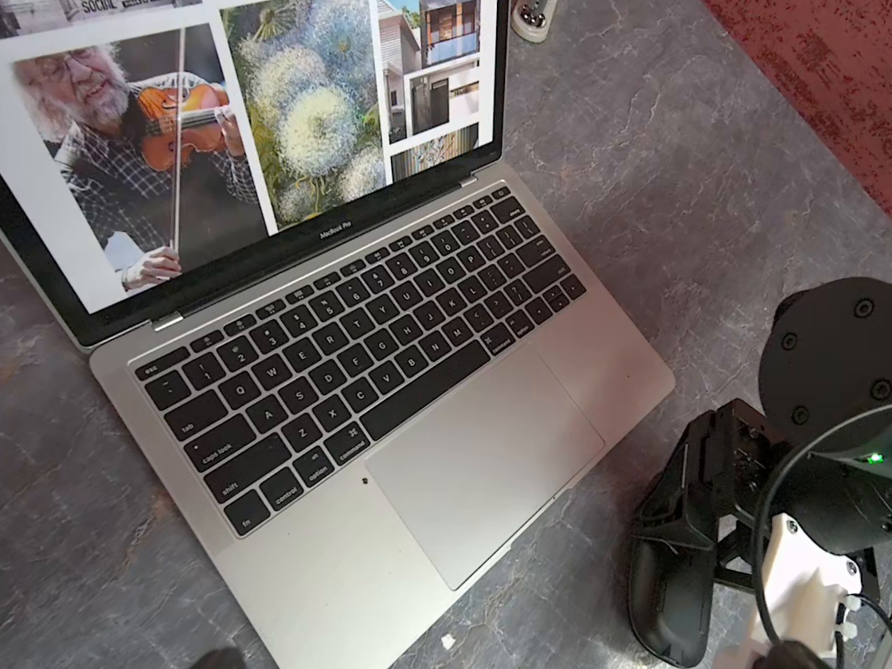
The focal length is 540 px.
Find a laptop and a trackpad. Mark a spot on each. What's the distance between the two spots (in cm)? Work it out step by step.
Laptop: at (200, 84), depth ≈ 25.0 cm
Trackpad: at (481, 462), depth ≈ 32.8 cm
Offset across the image ≈ 21.9 cm
Depth offset = 32.8 − 25.0 = 7.8 cm
Straight-line distance = √(offset across the image² + depth offset²) = √(21.9² + 7.8²) = 23.2 cm
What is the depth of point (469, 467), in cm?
32.4
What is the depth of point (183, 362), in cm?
29.2
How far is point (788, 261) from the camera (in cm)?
51.9
